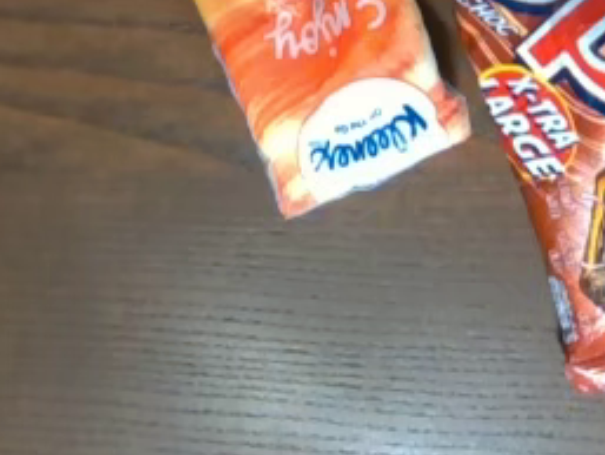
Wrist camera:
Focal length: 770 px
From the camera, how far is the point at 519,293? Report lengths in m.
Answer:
0.221 m.
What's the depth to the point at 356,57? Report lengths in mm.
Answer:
182 mm.
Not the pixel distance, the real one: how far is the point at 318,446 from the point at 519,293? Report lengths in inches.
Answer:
3.0 in.
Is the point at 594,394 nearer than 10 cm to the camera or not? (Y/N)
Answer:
N.
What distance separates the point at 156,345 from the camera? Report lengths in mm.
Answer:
234 mm.
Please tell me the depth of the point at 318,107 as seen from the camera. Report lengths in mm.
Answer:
186 mm.
